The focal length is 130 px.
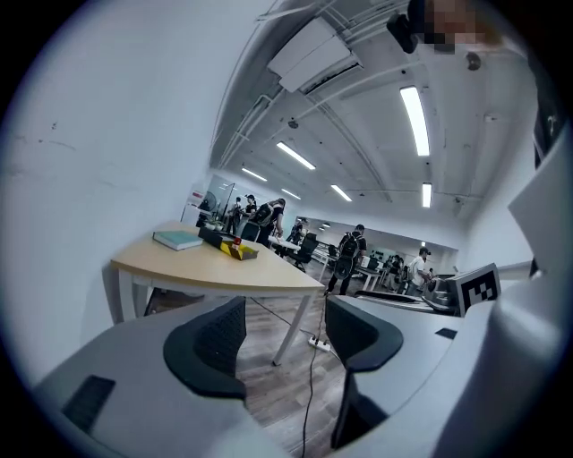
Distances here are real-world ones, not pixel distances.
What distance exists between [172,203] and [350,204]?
6.129 meters

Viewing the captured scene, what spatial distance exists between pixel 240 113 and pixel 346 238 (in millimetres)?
3982

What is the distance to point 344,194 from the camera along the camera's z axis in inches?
174.27

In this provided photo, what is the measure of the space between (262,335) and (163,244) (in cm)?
117.7

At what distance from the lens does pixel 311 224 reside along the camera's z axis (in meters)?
5.571

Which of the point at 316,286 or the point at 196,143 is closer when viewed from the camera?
the point at 316,286

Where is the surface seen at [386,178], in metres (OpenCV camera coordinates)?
(3.122, -1.582, 3.541)

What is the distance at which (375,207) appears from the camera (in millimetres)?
5136

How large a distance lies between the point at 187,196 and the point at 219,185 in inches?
141.55

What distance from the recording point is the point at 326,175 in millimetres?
5115

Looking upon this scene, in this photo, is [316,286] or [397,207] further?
[397,207]

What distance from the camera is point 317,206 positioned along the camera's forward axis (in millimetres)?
5613

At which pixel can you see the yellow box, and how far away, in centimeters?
(239, 252), 77.1 centimeters

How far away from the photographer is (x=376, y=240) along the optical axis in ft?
16.934

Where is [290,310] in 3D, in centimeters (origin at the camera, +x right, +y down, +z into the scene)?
(5.2, 114.7, 171.3)

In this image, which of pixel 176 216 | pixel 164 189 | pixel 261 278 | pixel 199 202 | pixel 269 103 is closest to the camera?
pixel 261 278

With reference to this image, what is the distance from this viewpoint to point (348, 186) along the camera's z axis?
206.51 inches

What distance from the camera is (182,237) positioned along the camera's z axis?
2.104 ft
